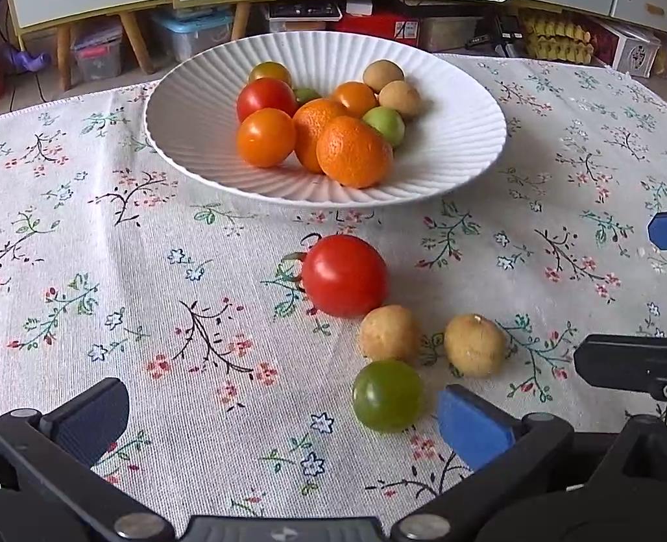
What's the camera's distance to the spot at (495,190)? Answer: 10.9 inches
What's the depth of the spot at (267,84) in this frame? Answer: 10.1 inches
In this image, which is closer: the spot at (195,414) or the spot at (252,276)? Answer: the spot at (195,414)
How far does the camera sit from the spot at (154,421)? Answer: 6.6 inches
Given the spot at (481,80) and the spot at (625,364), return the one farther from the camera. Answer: the spot at (481,80)
